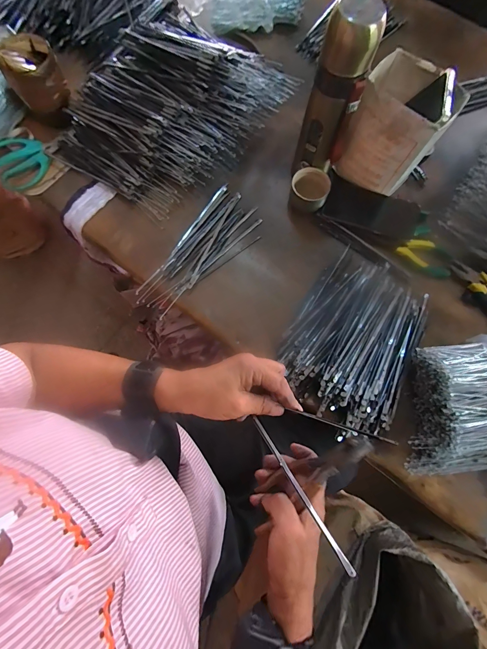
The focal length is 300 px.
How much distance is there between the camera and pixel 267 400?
1.035 ft

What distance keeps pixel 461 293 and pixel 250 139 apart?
0.459 metres

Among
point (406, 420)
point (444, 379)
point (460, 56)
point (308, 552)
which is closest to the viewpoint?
point (308, 552)

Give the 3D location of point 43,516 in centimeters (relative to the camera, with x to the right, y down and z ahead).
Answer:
(-12.3, 11.8, 18.3)

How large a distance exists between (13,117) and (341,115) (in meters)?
0.575

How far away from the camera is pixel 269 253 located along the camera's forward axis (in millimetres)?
511

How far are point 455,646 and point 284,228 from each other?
0.758m

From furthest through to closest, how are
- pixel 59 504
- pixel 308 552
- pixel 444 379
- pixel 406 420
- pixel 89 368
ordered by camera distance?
pixel 406 420 → pixel 444 379 → pixel 89 368 → pixel 308 552 → pixel 59 504

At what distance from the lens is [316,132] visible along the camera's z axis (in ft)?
1.454

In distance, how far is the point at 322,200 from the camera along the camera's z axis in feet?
1.640

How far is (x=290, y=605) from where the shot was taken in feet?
0.886

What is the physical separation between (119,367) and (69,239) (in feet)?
3.261

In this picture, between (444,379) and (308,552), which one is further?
(444,379)

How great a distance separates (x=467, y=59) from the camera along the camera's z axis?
608 millimetres

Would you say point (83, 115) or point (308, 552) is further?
point (83, 115)

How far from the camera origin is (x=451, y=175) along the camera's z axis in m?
0.571

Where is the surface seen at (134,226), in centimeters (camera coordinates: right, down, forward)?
(-18.7, -16.7, 51.4)

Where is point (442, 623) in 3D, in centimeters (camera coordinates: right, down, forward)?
(33.5, 50.2, 49.9)

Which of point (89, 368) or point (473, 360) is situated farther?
point (473, 360)

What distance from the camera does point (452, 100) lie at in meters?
0.397

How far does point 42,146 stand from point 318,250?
529 millimetres

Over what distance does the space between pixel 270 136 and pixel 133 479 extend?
1.976 feet

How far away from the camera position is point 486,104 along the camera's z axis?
60.6 cm
